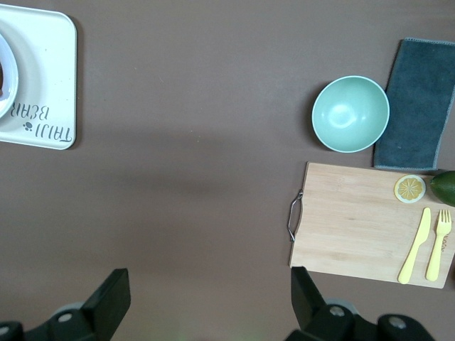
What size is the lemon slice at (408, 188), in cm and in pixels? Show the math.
Actual size ≈ 5.9 cm
Edge pixels: (394, 188), (425, 188)
Size in pixels = 425 − 394 = 31 px
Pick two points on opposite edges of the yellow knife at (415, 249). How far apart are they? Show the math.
Actual size ≈ 16.4 cm
Edge pixels: (403, 283), (430, 211)
Size in pixels = √((430 − 403)² + (283 − 211)²) = 77 px
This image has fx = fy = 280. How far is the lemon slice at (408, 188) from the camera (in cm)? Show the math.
Distance from the camera = focal length × actual size / size in pixels = 280 × 5.9 / 31 = 53.3 cm
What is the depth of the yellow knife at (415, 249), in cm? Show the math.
Distance from the camera = focal length × actual size / size in pixels = 280 × 16.4 / 77 = 59.6 cm
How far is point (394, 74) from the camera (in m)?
0.506
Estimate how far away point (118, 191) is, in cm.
59.6
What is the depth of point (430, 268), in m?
0.571
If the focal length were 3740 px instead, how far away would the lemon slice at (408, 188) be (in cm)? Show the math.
Distance from the camera = focal length × actual size / size in pixels = 3740 × 5.9 / 31 = 711.8 cm
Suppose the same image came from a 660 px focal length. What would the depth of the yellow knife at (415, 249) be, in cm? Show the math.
Distance from the camera = focal length × actual size / size in pixels = 660 × 16.4 / 77 = 140.6 cm
